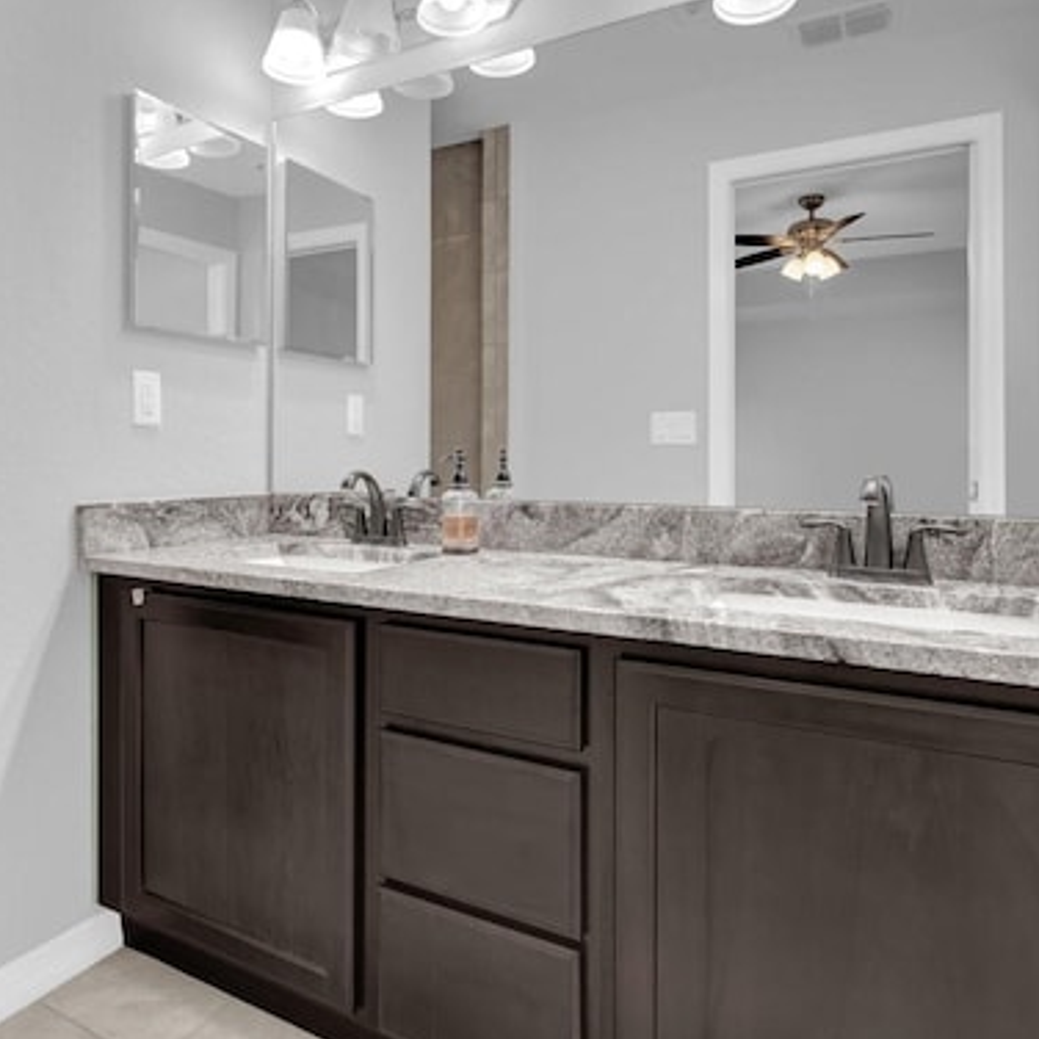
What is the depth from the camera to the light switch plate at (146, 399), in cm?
196.6
